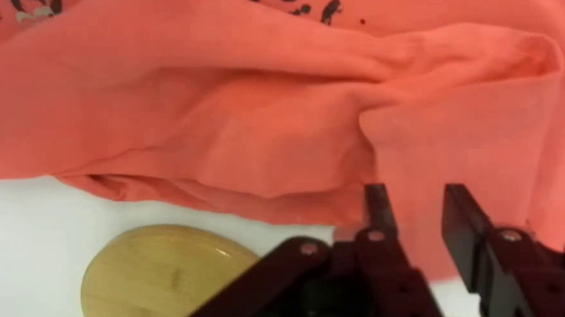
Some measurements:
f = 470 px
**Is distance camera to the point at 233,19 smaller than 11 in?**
yes

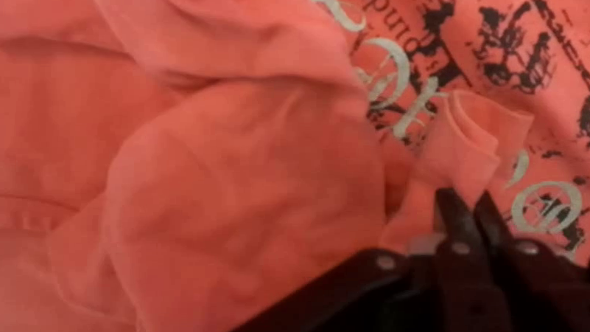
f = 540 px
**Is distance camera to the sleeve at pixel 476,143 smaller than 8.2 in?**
yes

